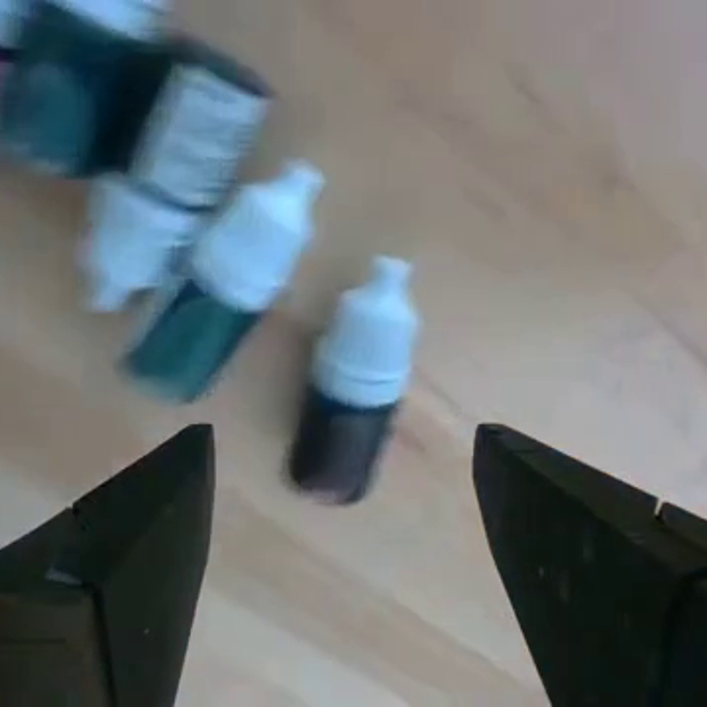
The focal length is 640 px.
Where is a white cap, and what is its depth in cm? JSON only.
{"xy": [250, 246], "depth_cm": 10.8}
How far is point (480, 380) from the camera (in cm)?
13.3
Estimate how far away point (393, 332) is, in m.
0.115
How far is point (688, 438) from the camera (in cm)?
13.6
